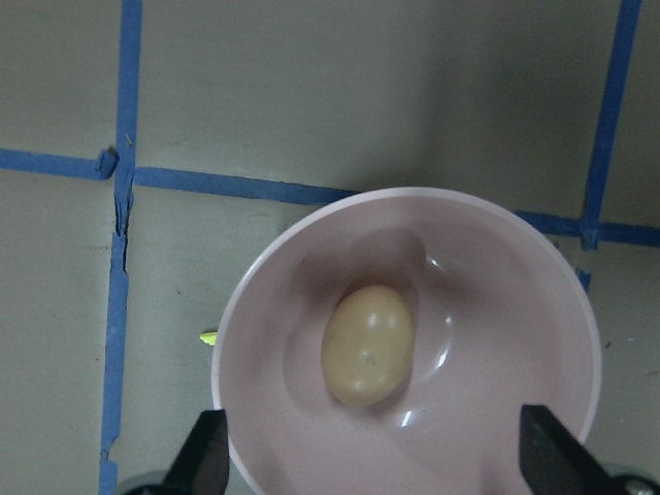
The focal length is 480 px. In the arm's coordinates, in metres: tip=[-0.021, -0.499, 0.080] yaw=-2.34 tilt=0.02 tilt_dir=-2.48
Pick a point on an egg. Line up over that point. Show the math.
Egg: at (367, 344)
Where the gripper would land: (359, 368)
Offset right in the picture ≈ 0.004 m
Offset up in the picture ≈ 0.011 m
Picture right, in the arm's axes = (cos(yaw), sin(yaw)) = (cos(-2.34), sin(-2.34)) = (-0.696, -0.718)
Picture up, in the arm's axes = (-sin(yaw), cos(yaw)) = (0.718, -0.696)
Move = offset right × picture right + offset up × picture up = 0.004 × (-0.696, -0.718) + 0.011 × (0.718, -0.696) = (0.005, -0.011) m
Goal = tip + move = (-0.021, -0.499) + (0.005, -0.011) = (-0.016, -0.510) m
Distance to move = √(0.005² + (-0.011)²) = 0.012 m
Already lined up (within 0.02 m)? 0.012 < 0.02, so yes
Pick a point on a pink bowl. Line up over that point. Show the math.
Pink bowl: at (507, 332)
Where the gripper would land: (359, 368)
Offset right in the picture ≈ 0.069 m
Offset up in the picture ≈ 0.011 m
Picture right, in the arm's axes = (cos(yaw), sin(yaw)) = (cos(-2.34), sin(-2.34)) = (-0.696, -0.718)
Picture up, in the arm's axes = (-sin(yaw), cos(yaw)) = (0.718, -0.696)
Move = offset right × picture right + offset up × picture up = 0.069 × (-0.696, -0.718) + 0.011 × (0.718, -0.696) = (-0.040, -0.057) m
Goal = tip + move = (-0.021, -0.499) + (-0.040, -0.057) = (-0.061, -0.556) m
Distance to move = √((-0.040)² + (-0.057)²) = 0.070 m
Already lined up (within 0.02 m)? 0.070 ≥ 0.02, so no
